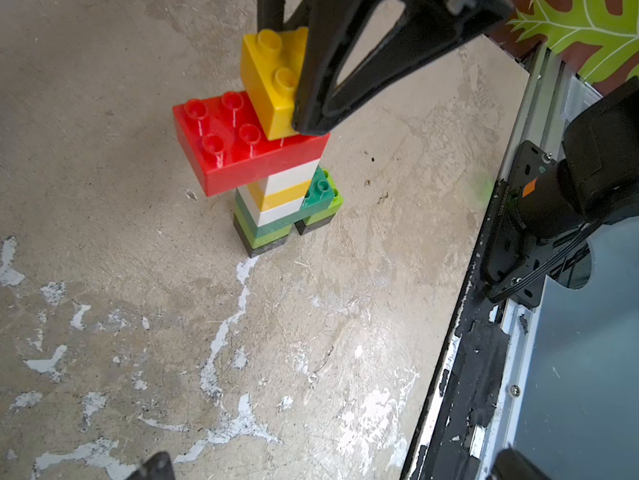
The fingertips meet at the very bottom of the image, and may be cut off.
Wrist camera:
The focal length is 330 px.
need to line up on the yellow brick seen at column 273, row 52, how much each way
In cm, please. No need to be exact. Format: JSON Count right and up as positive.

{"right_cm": -3, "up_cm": 10}

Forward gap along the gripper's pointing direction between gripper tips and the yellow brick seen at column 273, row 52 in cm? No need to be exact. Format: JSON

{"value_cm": 9}

